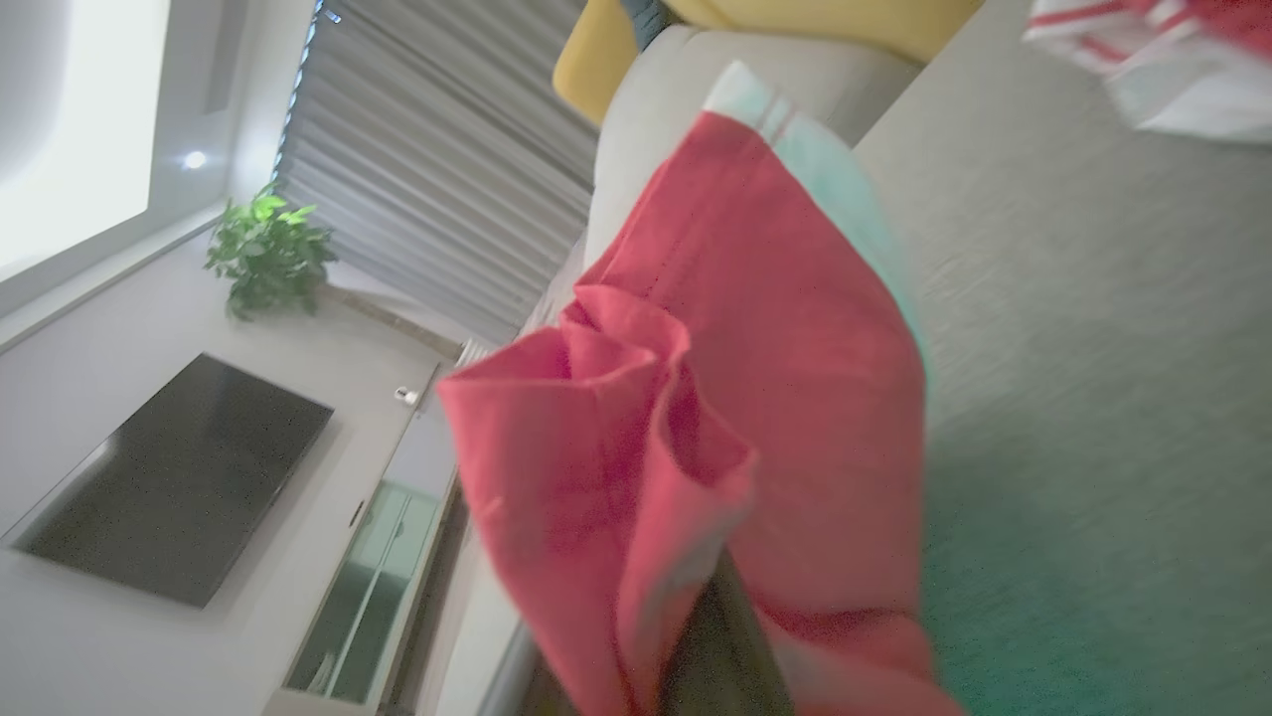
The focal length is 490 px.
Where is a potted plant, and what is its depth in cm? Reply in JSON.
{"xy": [271, 252], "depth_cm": 292.7}
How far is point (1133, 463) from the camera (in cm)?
11.5
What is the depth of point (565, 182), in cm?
356.7
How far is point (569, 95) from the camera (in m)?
2.52
